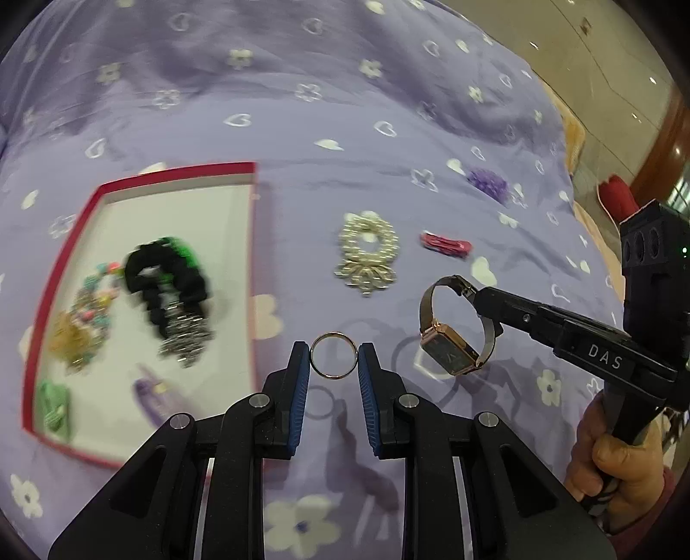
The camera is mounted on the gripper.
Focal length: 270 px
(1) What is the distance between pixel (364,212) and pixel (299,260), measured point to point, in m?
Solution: 0.096
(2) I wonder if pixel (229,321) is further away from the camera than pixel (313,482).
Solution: yes
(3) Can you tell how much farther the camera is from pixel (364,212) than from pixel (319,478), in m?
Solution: 0.151
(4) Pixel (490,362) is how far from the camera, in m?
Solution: 0.196
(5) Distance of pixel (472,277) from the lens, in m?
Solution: 0.263
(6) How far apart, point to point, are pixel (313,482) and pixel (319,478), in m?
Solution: 0.004
